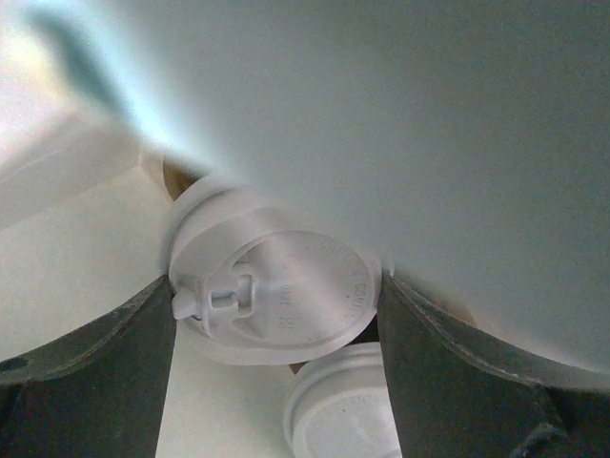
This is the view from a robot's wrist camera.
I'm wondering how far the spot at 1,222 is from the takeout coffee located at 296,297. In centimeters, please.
22.0

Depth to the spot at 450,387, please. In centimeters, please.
7.8

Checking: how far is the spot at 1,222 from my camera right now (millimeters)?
246

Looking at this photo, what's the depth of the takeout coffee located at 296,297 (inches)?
5.3

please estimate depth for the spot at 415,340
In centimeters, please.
9.8

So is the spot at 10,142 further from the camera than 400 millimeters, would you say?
no

